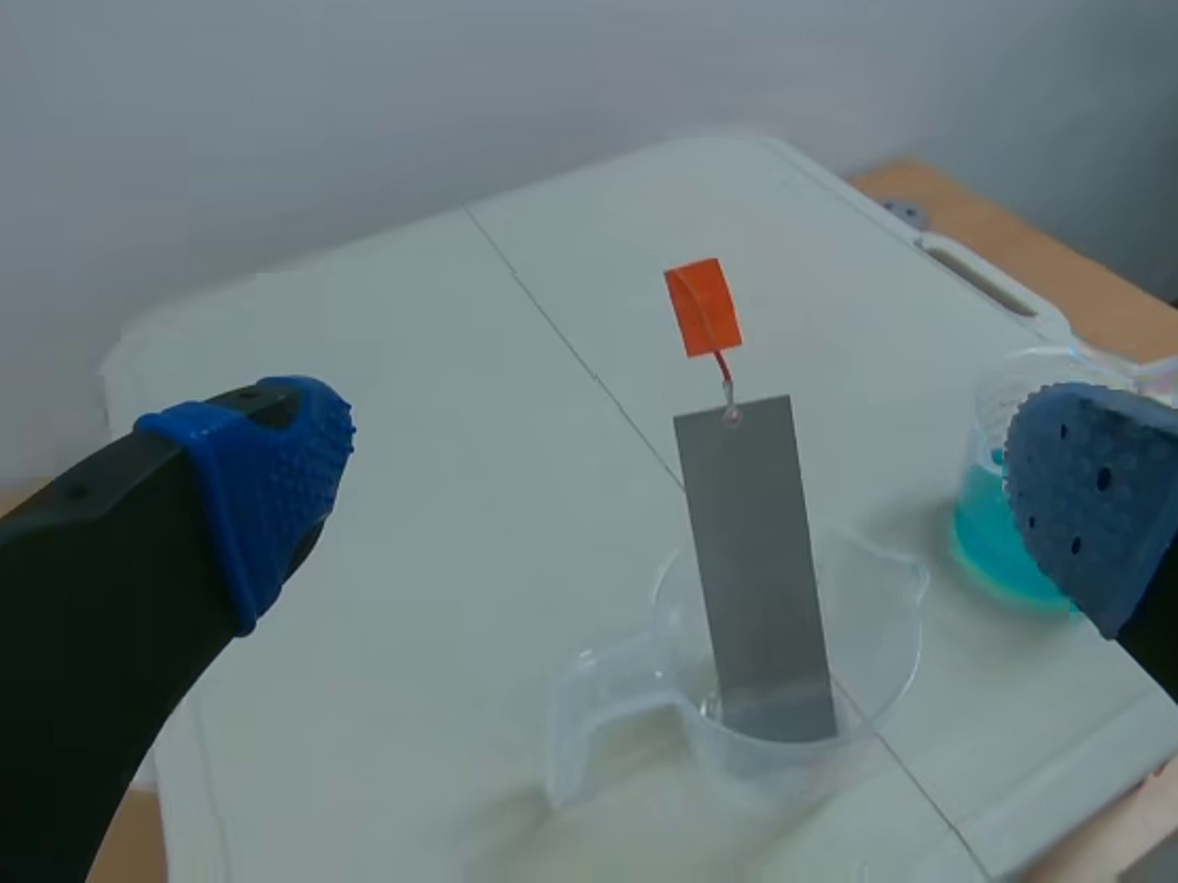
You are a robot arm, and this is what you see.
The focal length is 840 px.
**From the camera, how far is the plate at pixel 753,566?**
32.4cm

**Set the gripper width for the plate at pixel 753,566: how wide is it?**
4.5cm

